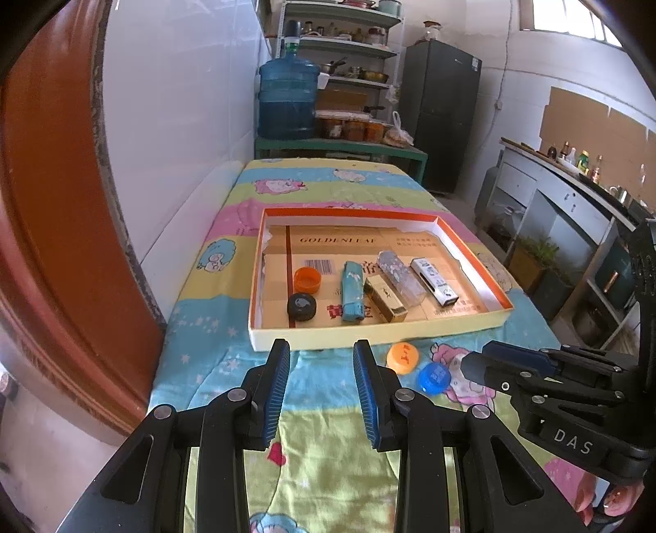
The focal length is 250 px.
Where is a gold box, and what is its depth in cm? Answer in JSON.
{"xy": [385, 301], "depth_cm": 25.7}
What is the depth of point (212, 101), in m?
0.329
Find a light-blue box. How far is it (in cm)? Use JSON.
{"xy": [352, 295], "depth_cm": 26.6}
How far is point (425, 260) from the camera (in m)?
0.327
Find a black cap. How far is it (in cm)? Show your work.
Pixel: (301, 306)
Endpoints: (287, 307), (316, 307)
Size in the image = 316 - 287 = 29 px
Real size ≈ 2.9 cm
Depth = focal length * real size / size in the image = 250 * 2.9 / 29 = 25.0 cm
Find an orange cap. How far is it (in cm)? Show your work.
Pixel: (307, 280)
Endpoints: (293, 277), (321, 282)
Size in the image = sqrt((321 - 293)^2 + (282 - 277)^2) = 28 px
Real size ≈ 3.2 cm
Depth = focal length * real size / size in the image = 250 * 3.2 / 28 = 28.6 cm
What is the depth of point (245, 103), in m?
0.627
